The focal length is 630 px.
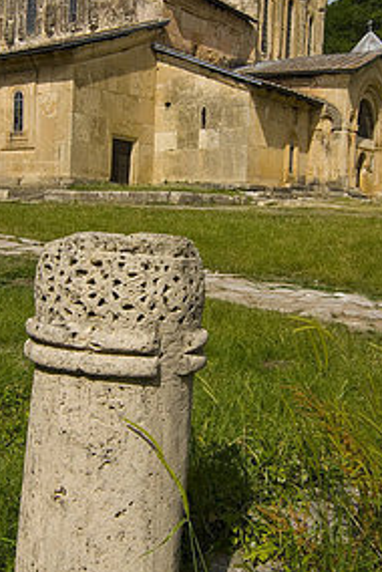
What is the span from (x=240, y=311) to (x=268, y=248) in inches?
136

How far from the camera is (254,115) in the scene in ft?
59.4

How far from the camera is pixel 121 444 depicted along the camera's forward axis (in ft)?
5.00

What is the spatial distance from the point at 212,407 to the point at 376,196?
23.0 meters

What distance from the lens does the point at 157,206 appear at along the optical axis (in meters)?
14.1

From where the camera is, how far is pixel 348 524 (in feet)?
6.98

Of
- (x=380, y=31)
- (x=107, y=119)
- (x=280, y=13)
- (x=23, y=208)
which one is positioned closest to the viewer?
(x=23, y=208)

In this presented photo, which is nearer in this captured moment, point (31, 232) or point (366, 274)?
point (366, 274)

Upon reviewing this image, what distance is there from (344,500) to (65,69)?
16.5m

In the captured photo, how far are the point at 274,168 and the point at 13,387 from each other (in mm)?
16872

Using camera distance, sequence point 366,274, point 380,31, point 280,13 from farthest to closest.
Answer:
point 380,31
point 280,13
point 366,274

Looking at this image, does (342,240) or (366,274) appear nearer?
(366,274)

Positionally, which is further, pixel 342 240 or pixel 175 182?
pixel 175 182

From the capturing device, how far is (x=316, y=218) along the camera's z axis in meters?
12.3

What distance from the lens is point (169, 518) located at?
1614mm

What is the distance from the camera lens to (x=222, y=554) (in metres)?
2.23

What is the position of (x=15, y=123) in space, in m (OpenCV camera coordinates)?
(-5.32, -4.90, 18.32)

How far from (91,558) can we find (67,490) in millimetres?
169

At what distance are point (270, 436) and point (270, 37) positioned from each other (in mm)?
24774

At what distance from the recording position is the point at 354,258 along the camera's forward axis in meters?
8.11

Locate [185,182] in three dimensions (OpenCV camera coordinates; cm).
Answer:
(-17, -319, 1900)

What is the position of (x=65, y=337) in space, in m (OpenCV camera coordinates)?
(-0.30, 0.12, 1.49)

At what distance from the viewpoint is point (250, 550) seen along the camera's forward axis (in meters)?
2.21
